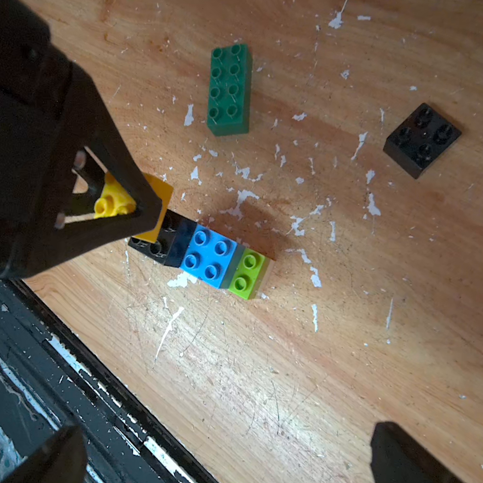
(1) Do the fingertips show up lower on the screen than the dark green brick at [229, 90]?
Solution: yes
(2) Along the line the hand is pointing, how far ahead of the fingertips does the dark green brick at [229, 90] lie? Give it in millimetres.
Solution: about 224 millimetres
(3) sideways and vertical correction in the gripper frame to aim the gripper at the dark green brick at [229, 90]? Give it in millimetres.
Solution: left 1 millimetre; up 90 millimetres
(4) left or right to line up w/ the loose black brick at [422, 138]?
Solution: right
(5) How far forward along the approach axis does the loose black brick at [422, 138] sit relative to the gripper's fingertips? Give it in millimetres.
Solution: about 160 millimetres
